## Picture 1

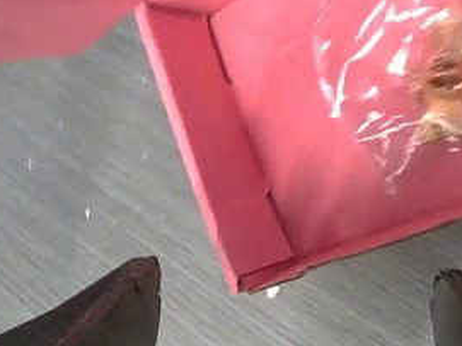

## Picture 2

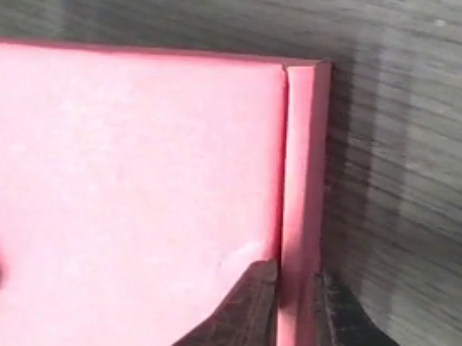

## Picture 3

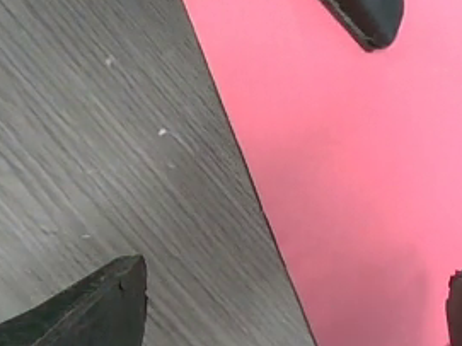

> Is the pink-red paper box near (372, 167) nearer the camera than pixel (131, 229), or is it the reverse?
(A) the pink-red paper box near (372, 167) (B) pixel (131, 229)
(A) the pink-red paper box near (372, 167)
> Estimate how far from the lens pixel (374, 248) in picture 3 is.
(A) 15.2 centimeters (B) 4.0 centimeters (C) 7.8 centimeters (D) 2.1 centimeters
(A) 15.2 centimeters
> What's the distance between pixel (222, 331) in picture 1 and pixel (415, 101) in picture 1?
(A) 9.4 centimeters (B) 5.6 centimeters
(A) 9.4 centimeters
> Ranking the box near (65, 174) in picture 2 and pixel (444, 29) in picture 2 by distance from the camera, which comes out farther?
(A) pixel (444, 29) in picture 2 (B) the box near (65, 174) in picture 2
(B) the box near (65, 174) in picture 2
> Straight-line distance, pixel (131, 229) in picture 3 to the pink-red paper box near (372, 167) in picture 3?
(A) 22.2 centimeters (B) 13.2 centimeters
(B) 13.2 centimeters
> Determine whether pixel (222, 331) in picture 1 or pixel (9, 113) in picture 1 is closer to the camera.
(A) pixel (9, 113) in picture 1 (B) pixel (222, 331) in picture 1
(B) pixel (222, 331) in picture 1
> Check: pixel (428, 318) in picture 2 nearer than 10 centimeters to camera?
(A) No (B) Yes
(A) No
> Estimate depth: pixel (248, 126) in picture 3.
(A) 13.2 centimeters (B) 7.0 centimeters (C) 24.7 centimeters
(A) 13.2 centimeters
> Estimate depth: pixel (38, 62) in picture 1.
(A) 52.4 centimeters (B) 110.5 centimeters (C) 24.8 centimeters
(C) 24.8 centimeters
